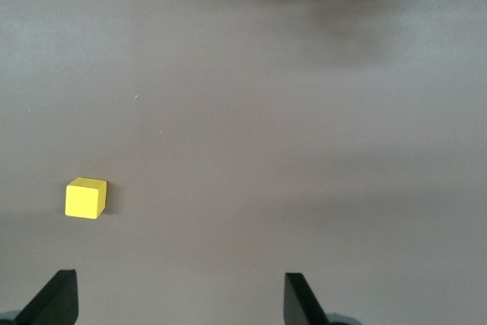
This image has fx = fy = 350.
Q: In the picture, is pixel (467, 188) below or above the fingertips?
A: above
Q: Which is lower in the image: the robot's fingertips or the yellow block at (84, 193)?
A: the robot's fingertips
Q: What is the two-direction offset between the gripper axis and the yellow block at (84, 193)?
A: left by 173 mm, down by 44 mm
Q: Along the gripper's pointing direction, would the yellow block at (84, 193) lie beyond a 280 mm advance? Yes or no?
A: yes
